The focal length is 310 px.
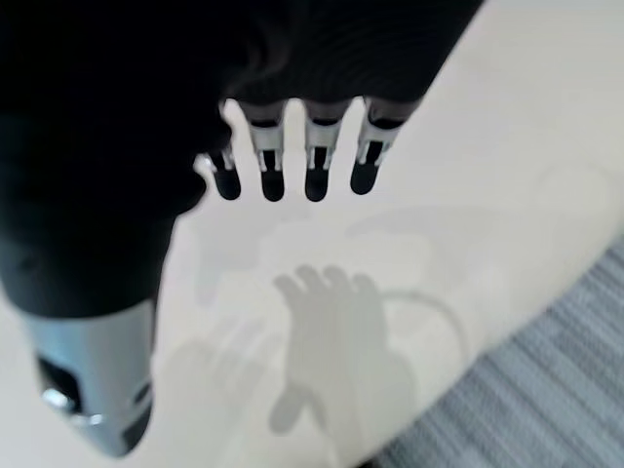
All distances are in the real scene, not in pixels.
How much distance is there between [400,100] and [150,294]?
74 millimetres

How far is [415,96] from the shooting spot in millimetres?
76

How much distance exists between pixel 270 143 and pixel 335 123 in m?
0.031

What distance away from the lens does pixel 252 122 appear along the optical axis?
117 mm

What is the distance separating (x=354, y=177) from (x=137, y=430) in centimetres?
14.2

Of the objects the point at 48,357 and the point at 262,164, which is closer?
the point at 48,357

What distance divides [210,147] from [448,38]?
5.2 centimetres

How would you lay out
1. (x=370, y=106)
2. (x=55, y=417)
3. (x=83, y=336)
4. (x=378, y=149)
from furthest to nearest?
(x=55, y=417) > (x=378, y=149) > (x=370, y=106) > (x=83, y=336)

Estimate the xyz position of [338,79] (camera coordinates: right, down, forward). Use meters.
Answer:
(0.009, -0.037, 0.067)

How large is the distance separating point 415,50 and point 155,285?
0.235 ft

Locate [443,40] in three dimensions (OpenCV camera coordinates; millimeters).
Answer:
(29, -41, 61)

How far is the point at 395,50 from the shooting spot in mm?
61

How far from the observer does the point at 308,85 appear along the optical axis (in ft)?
0.222

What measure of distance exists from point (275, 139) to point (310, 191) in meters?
0.052

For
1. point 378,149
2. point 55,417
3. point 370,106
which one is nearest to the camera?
point 370,106

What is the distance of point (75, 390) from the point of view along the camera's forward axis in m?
0.063

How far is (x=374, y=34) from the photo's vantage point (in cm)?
5.7

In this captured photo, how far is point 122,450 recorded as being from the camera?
0.076m

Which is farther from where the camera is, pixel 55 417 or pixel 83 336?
pixel 55 417

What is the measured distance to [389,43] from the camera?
0.060m

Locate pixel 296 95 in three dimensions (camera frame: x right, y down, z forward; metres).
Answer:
(0.000, -0.036, 0.071)

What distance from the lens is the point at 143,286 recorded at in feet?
0.199

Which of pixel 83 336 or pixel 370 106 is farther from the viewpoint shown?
pixel 370 106
